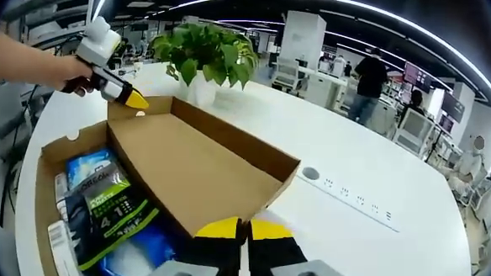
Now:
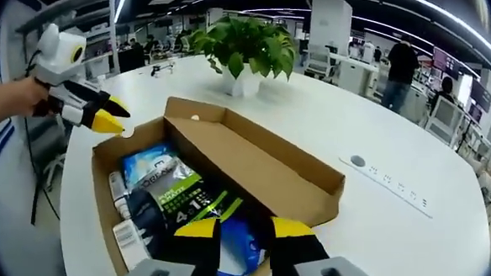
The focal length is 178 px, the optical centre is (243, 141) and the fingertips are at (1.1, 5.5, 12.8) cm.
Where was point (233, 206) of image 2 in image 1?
[150, 215]
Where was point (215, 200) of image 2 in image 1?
[136, 208]
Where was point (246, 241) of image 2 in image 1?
[162, 251]
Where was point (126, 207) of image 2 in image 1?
[65, 209]
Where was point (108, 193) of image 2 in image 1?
[52, 194]
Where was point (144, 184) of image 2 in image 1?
[82, 188]
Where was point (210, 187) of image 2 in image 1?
[134, 195]
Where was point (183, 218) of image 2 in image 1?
[107, 224]
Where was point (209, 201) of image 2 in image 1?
[131, 209]
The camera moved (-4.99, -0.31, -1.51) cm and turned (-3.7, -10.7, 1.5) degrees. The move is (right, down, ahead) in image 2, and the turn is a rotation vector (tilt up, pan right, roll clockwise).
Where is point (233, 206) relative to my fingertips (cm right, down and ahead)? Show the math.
In image 1: (150, 215)
Lens distortion: too large to triangulate
Estimated depth: about 18.2 cm
Right of the camera: about -1.0 cm
Down from the camera: about 6.9 cm
Offset = (right, down, depth) - fingertips = (-1.0, 6.9, 18.2) - (1.1, 5.5, 12.8) = (-2.1, 1.4, 5.4) cm
Between the fingers? no
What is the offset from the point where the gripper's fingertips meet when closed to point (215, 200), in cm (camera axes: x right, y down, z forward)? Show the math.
In image 1: (136, 208)
Lens distortion: too large to triangulate
Estimated depth: about 19.5 cm
Right of the camera: about -3.2 cm
Down from the camera: about 6.8 cm
Offset = (right, down, depth) - fingertips = (-3.2, 6.8, 19.5) - (1.1, 5.5, 12.8) = (-4.3, 1.3, 6.7) cm
Between the fingers? no
